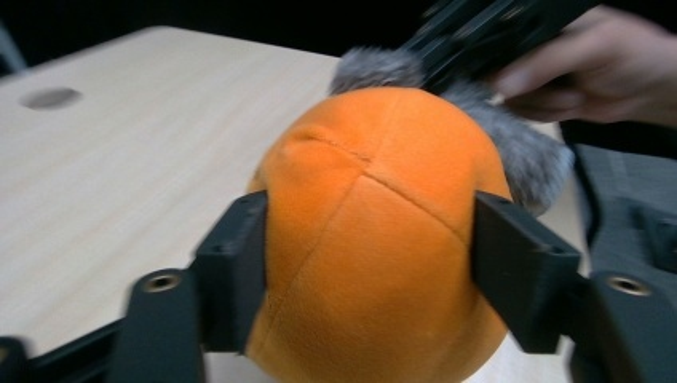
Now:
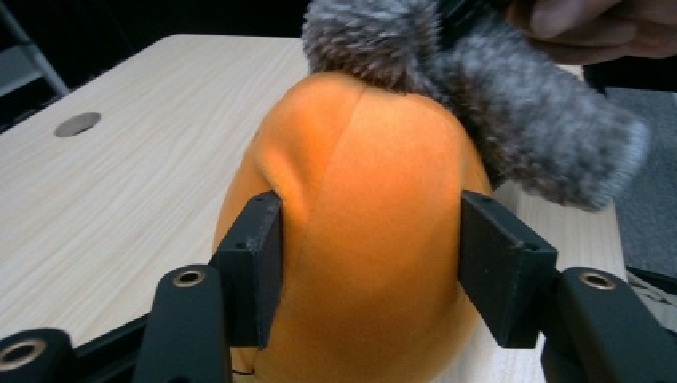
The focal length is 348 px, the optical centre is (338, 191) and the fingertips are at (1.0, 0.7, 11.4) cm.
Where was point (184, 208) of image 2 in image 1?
[168, 193]
